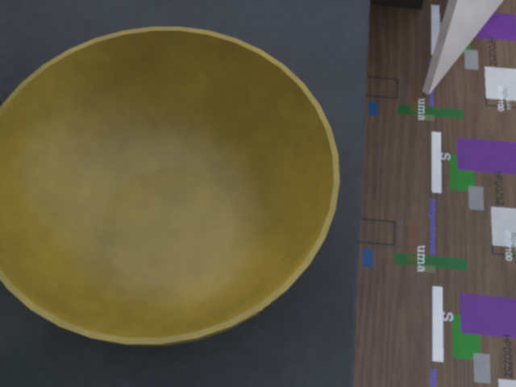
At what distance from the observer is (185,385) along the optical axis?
1.429 feet

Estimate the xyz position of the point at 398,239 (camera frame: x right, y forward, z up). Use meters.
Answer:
(0.235, 1.382, -0.076)

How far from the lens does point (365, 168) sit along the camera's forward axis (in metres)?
1.449

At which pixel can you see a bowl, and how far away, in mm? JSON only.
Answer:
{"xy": [161, 185], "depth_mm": 490}

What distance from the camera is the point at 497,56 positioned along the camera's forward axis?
5.147ft

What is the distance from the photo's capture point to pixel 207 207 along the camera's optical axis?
48.3 centimetres

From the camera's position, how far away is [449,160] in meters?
1.456

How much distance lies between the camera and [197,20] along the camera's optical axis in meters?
0.557

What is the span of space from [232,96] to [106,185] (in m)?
0.091

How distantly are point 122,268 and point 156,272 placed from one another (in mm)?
19

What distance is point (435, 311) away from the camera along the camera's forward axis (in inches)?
51.94

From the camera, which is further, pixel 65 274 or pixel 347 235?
pixel 347 235

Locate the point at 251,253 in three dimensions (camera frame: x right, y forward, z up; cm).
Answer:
(-0.4, 46.4, -3.4)

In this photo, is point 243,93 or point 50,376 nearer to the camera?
point 50,376

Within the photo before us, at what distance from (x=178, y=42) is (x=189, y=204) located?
0.307 ft

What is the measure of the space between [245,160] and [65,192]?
106mm

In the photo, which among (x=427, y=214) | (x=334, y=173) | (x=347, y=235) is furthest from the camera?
(x=427, y=214)

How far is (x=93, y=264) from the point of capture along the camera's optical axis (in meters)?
0.463
